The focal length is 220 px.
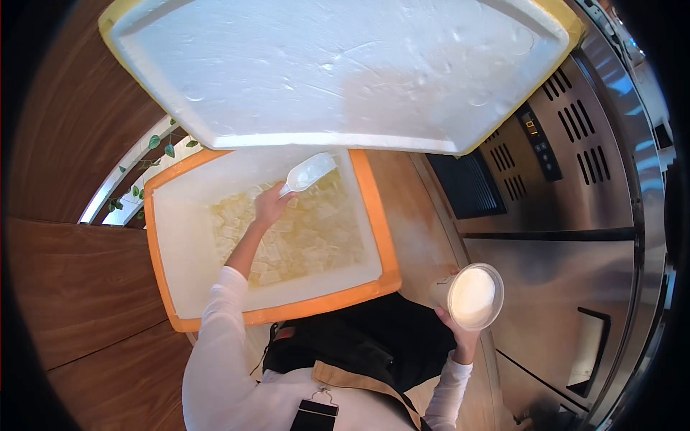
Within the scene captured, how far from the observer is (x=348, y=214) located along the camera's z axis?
669 millimetres

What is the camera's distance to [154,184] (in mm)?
388

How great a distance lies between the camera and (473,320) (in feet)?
0.831

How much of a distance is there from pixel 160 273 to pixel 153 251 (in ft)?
0.182

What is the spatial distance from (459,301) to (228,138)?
1.517 ft

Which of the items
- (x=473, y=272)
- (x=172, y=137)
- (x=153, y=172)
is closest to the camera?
(x=473, y=272)

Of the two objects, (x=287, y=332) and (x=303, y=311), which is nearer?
(x=303, y=311)

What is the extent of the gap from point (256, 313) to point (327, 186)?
1.485 ft

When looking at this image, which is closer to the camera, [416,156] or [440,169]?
[440,169]

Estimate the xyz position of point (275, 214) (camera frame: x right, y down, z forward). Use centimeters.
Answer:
(-16.8, 0.1, 52.2)

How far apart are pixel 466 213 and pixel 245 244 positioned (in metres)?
0.564

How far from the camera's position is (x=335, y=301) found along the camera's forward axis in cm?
39.3

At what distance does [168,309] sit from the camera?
14.45 inches

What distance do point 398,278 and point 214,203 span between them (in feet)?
2.122

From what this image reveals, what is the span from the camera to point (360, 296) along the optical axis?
394mm

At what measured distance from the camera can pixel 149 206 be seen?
386 mm

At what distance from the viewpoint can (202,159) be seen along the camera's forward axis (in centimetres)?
41.2

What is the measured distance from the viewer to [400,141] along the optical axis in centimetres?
35.5

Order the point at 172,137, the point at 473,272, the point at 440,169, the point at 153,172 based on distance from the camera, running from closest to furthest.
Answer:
the point at 473,272 → the point at 172,137 → the point at 440,169 → the point at 153,172

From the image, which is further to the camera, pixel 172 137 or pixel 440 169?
pixel 440 169

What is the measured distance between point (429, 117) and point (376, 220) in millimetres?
204

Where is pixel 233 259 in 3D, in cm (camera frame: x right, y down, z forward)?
(-22.9, 9.4, 41.0)

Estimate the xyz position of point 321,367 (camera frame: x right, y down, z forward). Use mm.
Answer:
(-30, 202, 239)
